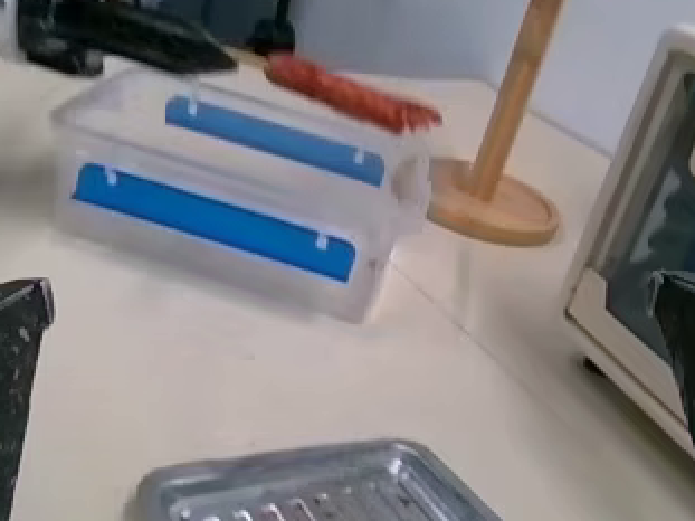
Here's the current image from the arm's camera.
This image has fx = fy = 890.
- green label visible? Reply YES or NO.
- NO
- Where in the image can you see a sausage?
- <349, 92>
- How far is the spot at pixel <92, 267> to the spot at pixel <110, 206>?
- The distance is about 3.6 cm.
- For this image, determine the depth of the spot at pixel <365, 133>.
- I'd say 57.2 cm.
